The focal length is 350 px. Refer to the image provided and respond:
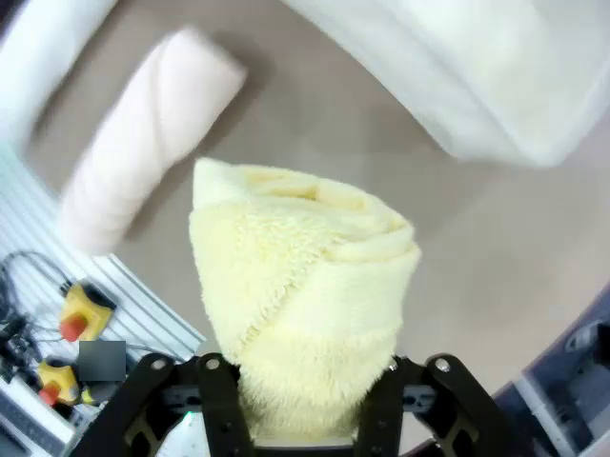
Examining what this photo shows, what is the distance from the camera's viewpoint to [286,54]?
0.28m

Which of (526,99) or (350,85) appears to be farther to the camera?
(350,85)

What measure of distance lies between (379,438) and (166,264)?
0.31m

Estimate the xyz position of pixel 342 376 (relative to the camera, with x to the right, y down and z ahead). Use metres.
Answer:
(0.011, 0.043, 0.099)

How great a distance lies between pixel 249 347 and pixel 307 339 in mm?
20

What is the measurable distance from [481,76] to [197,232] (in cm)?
18.4

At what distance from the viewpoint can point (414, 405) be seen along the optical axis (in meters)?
0.11

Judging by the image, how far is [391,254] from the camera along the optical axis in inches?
3.99

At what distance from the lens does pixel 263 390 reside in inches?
4.07

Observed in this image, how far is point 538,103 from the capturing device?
0.607 ft

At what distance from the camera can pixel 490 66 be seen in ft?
0.58

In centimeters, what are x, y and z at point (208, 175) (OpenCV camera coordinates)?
(-3.4, -2.1, 11.5)

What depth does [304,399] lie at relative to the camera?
101 mm

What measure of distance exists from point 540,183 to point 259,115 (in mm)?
297

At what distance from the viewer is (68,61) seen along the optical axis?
0.25 metres

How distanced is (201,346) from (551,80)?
1.856ft

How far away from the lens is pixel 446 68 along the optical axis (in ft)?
0.58

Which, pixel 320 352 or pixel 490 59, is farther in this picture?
pixel 490 59

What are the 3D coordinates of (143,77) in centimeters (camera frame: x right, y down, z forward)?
(-12.2, -11.9, 22.2)

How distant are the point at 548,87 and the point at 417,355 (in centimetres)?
30.7

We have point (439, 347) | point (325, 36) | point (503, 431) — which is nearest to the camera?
point (503, 431)

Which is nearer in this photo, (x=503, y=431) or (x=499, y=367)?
(x=503, y=431)

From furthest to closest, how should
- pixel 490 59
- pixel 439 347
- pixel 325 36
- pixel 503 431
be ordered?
pixel 439 347
pixel 325 36
pixel 490 59
pixel 503 431
